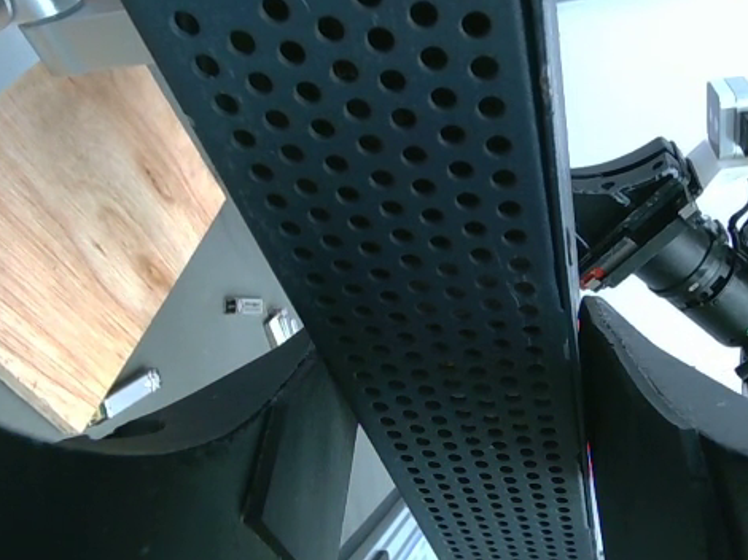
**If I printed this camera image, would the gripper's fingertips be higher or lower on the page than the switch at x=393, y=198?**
lower

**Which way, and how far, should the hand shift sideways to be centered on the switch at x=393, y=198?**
1.0cm left

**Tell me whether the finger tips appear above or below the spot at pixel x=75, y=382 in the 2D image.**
above

